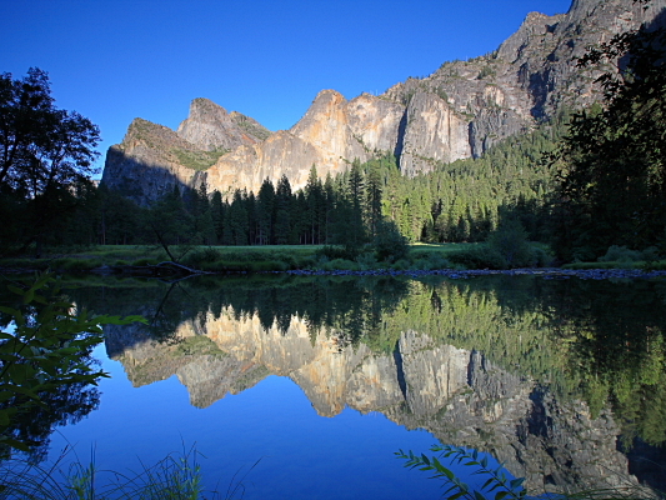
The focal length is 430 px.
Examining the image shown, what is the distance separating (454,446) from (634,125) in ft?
13.7

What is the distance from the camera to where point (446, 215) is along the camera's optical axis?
7812cm

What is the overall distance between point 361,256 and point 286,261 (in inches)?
266

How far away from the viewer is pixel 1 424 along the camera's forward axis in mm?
1403

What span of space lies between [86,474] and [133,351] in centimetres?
668

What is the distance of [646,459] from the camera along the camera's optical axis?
161 inches

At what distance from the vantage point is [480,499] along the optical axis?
1908 mm

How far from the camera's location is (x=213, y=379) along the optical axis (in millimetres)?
7527

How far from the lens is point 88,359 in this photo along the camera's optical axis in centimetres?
878

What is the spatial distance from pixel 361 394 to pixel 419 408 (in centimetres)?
103

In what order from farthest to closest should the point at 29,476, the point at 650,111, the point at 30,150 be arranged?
the point at 30,150, the point at 650,111, the point at 29,476

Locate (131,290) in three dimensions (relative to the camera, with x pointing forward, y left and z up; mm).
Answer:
(21766, 10109, -2046)

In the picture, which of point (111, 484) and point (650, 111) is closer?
point (111, 484)

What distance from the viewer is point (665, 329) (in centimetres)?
980

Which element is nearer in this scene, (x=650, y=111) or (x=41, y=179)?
(x=650, y=111)

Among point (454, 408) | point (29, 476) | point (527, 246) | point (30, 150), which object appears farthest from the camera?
point (527, 246)

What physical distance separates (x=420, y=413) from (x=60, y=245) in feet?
121

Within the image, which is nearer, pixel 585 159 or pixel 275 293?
pixel 585 159

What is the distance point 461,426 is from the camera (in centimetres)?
533

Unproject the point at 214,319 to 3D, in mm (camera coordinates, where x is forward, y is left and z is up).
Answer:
(13392, 3686, -2161)

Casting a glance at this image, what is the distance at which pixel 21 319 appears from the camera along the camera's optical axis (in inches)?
59.7

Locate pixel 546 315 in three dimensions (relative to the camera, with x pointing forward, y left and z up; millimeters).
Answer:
(12380, -6296, -1932)

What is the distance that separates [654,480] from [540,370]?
3457 mm
